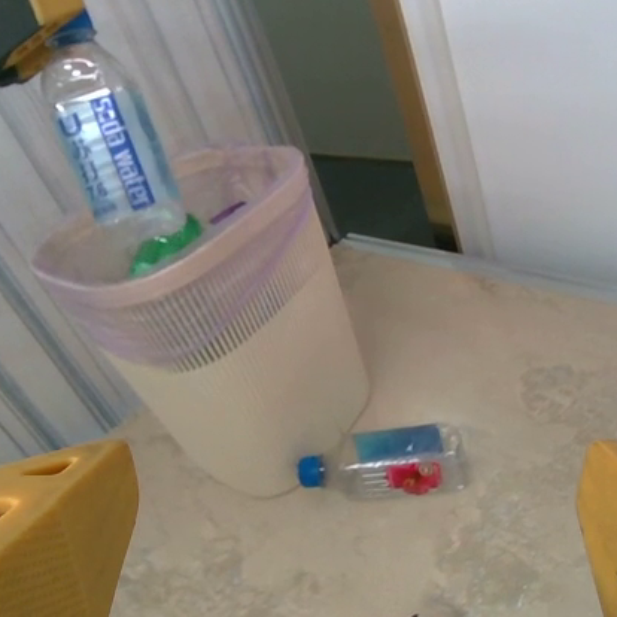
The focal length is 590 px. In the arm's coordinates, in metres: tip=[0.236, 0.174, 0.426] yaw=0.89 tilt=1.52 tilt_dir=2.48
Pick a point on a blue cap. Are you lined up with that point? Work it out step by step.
Blue cap: pixel (79, 29)
Where the gripper would land if it went straight down: below the image
Gap right in the image ≈ -0.170 m
Gap up in the image ≈ 0.336 m
Image right, in the arm's axes = (cos(yaw), sin(yaw)) = (cos(0.89), sin(0.89)) = (0.629, 0.777)
Image up, in the arm's axes = (-sin(yaw), cos(yaw)) = (-0.777, 0.629)
Move = gap right × image right + gap up × image up = -0.170 × (0.629, 0.777) + 0.336 × (-0.777, 0.629) = (-0.368, 0.079) m
New position = tip + move = (0.236, 0.174) + (-0.368, 0.079) = (-0.132, 0.253) m
Length of the move = √((-0.368)² + 0.079²) = 0.376 m
Lined up (within 0.02 m)? 0.376 ≥ 0.02, so no
